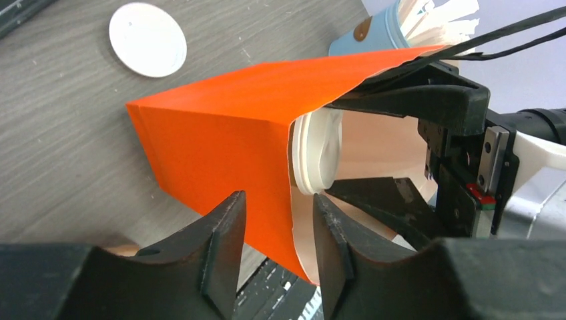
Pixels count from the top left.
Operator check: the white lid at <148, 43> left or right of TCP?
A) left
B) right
A
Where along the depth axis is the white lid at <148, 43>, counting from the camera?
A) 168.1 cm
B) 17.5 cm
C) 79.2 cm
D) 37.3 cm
D
